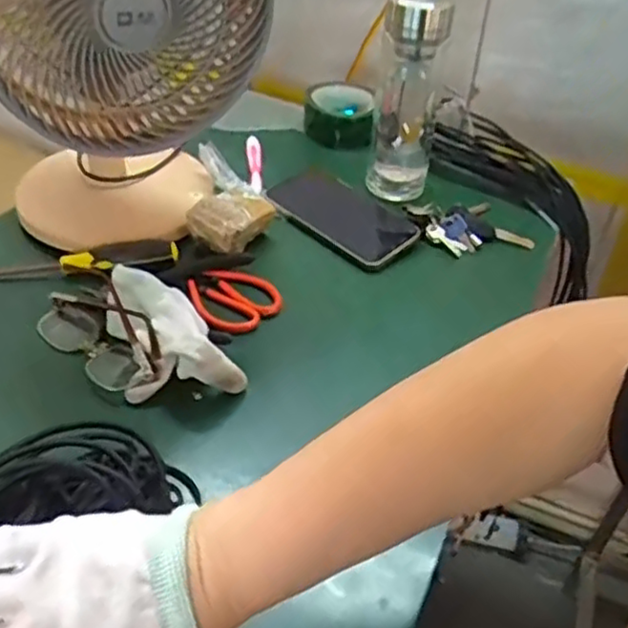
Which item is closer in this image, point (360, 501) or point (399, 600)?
point (360, 501)

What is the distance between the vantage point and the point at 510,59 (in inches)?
38.47

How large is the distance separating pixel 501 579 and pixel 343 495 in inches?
44.18

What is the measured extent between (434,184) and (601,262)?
0.36 meters

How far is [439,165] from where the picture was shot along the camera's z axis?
0.82 meters

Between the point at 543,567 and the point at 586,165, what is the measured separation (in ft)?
2.48

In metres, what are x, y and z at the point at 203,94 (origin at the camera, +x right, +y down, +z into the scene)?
(-0.100, -0.199, 0.629)

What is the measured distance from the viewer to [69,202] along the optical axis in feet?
2.21

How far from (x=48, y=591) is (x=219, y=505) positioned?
0.08 m

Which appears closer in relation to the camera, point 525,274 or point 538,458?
point 538,458

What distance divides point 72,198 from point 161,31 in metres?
0.22

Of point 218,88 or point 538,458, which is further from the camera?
point 218,88

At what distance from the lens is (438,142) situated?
821mm

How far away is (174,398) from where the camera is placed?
1.729 feet

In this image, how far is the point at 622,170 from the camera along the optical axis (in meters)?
0.99

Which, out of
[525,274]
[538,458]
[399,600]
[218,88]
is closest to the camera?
[538,458]

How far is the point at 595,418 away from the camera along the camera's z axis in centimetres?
28.3

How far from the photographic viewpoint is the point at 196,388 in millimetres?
527

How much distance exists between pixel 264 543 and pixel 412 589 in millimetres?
148

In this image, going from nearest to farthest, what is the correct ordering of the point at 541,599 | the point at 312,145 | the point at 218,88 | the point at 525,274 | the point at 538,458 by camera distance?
the point at 538,458 → the point at 218,88 → the point at 525,274 → the point at 312,145 → the point at 541,599

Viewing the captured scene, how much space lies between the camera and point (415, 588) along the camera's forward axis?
0.43 m

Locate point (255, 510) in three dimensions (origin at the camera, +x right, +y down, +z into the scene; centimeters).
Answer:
(-2.7, 9.2, 32.8)

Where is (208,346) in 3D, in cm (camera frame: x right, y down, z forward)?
(-7.5, 2.3, 49.6)
